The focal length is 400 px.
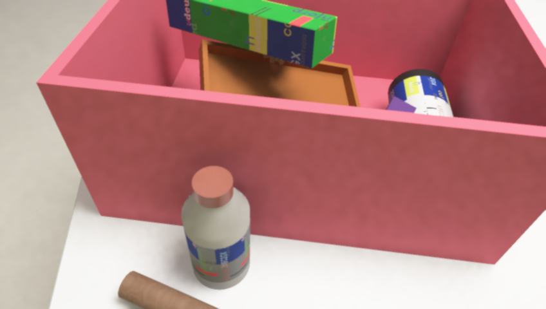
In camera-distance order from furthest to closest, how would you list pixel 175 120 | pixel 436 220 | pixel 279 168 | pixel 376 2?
1. pixel 376 2
2. pixel 436 220
3. pixel 279 168
4. pixel 175 120

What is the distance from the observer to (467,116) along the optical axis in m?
0.469

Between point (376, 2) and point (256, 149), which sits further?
point (376, 2)

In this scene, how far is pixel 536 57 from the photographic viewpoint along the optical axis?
1.125 ft

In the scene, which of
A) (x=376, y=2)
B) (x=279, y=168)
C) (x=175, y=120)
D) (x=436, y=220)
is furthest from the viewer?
(x=376, y=2)

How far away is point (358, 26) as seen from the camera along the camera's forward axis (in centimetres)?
53.7

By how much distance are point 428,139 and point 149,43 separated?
0.332m

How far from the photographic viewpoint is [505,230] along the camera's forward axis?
1.150ft

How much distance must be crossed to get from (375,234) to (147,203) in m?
0.220

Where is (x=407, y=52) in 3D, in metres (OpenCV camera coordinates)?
(0.188, -0.142, 0.556)

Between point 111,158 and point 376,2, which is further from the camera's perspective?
point 376,2

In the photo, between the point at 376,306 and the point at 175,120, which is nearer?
the point at 175,120

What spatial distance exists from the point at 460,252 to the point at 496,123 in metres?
0.158

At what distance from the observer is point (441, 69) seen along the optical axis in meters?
0.569

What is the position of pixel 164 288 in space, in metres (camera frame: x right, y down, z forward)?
(-0.092, 0.114, 0.338)

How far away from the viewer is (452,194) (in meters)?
0.325

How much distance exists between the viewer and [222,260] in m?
0.325

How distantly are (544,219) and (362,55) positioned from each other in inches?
11.87

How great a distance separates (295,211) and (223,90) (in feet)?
0.507

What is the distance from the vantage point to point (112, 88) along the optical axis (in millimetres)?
288

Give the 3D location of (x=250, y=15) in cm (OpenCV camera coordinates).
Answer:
(-2.2, -13.3, 38.0)

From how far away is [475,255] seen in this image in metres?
0.385

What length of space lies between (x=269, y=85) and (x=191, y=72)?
0.581 feet
